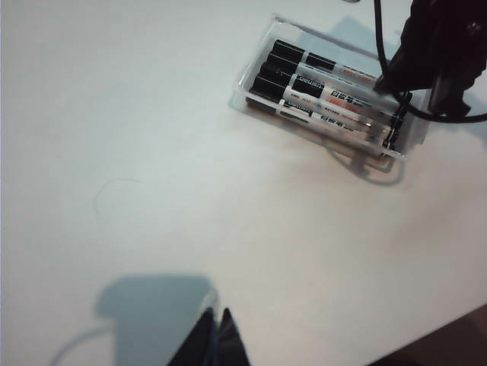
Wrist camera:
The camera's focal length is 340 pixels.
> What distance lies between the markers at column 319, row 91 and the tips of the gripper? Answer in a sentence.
The gap from the gripper tips to the markers at column 319, row 91 is around 274 millimeters.
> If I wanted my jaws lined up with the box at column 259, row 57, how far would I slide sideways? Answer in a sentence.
The lateral shift required before the jaws line up with the box at column 259, row 57 is 15 millimeters to the right.
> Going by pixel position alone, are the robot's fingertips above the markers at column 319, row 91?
No.
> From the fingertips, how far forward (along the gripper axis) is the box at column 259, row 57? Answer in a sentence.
Ignoring sideways offset, the box at column 259, row 57 is ahead of the fingertips along the gripper's pointing direction by 292 millimeters.
